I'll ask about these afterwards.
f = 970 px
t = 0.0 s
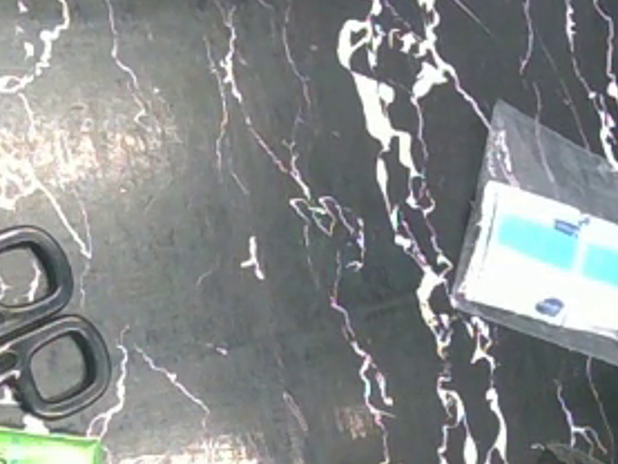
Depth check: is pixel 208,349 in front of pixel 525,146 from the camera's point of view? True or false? true
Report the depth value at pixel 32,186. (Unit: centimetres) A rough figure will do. 31 centimeters
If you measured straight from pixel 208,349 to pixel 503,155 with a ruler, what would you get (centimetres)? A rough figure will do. 16 centimeters
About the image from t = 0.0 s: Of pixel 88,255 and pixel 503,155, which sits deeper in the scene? pixel 503,155
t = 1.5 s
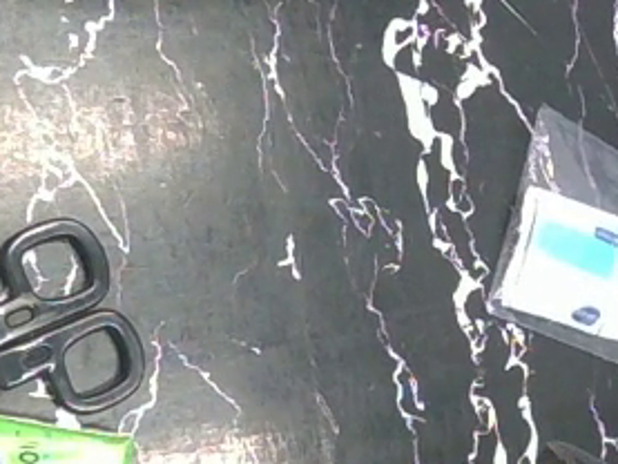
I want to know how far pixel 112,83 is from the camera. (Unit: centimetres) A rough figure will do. 32 centimeters
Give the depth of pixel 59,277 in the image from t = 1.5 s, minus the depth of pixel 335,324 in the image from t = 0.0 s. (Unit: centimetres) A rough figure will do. -6 centimeters
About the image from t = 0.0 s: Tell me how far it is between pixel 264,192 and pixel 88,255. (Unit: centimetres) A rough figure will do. 7 centimeters
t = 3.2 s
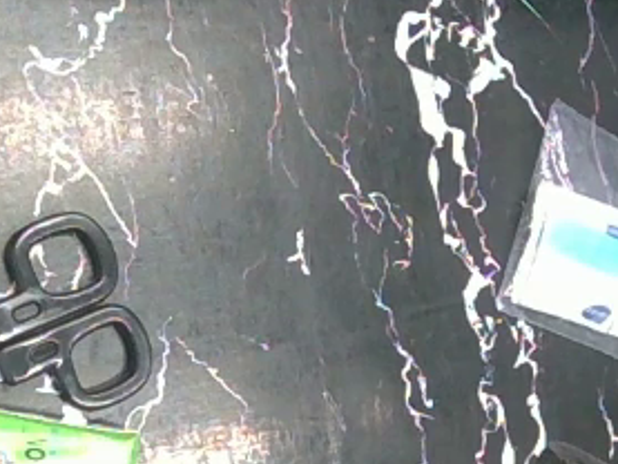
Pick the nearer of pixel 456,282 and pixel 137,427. pixel 137,427
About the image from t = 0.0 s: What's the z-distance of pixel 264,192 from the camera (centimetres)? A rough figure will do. 36 centimeters
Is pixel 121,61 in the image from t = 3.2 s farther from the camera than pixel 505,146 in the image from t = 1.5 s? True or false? false
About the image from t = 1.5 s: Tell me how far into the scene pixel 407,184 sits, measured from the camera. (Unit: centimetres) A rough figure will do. 38 centimeters
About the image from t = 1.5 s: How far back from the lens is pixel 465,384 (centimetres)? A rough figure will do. 39 centimeters
